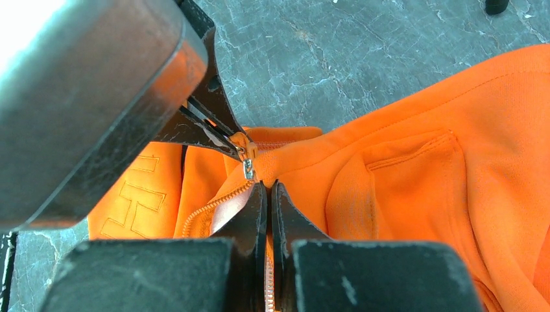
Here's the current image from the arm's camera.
[request] farther from camera: the spot at <157, 203> than the spot at <467, 13>?
[reply] nope
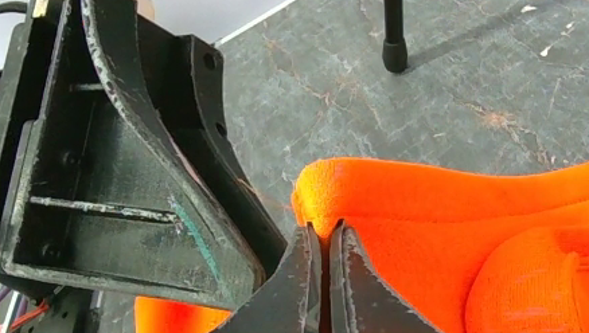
[request] farther from camera: the spot at <273, 325> than the spot at <269, 173>?
[reply] nope
